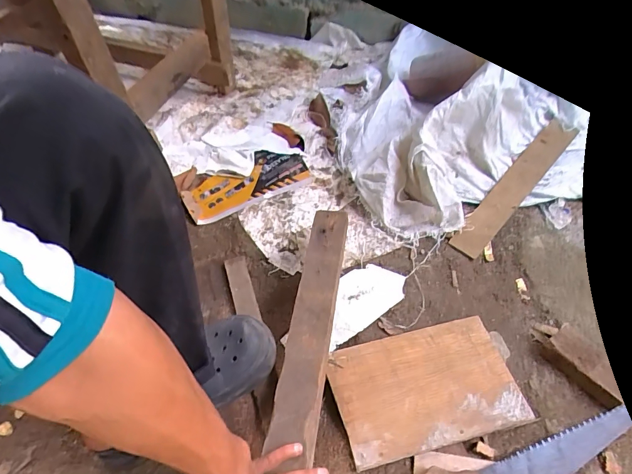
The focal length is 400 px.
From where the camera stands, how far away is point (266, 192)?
0.90m

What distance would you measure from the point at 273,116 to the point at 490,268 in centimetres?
68.2

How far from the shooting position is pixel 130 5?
51.04 inches

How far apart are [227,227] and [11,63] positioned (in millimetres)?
627

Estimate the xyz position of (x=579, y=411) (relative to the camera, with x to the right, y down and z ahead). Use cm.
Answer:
(38.0, 25.3, 57.9)

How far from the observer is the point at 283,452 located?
18.80 inches

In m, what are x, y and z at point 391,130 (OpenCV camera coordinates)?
(0.180, -0.253, 0.952)

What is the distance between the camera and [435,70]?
98.6 centimetres

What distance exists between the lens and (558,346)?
60.3 cm

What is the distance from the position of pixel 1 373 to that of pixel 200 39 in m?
1.03

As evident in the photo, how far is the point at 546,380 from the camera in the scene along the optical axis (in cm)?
60.9

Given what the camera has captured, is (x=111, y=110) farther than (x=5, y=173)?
Yes

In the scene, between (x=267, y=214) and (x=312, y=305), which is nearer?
(x=312, y=305)

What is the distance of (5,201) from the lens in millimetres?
213

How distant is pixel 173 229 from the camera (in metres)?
0.32

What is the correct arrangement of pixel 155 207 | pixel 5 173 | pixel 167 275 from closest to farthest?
1. pixel 5 173
2. pixel 155 207
3. pixel 167 275

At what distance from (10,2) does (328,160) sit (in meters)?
0.94

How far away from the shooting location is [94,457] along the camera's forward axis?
0.57 meters

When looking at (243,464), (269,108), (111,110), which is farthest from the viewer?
(269,108)

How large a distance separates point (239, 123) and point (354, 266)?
0.53 m

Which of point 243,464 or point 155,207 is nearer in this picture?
point 155,207

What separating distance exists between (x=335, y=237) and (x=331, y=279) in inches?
3.41

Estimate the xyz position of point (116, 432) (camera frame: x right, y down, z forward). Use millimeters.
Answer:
(-129, 126, 258)
